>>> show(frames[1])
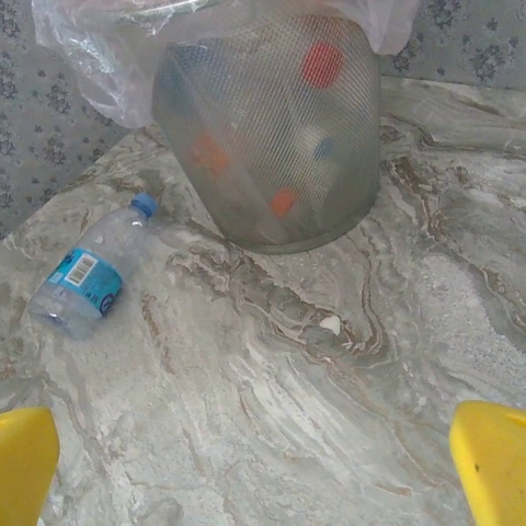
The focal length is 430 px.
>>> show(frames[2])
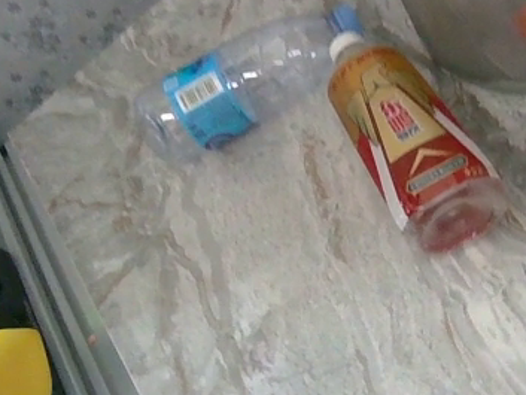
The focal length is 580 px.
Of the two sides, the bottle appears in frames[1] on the left.
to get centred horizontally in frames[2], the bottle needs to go left.
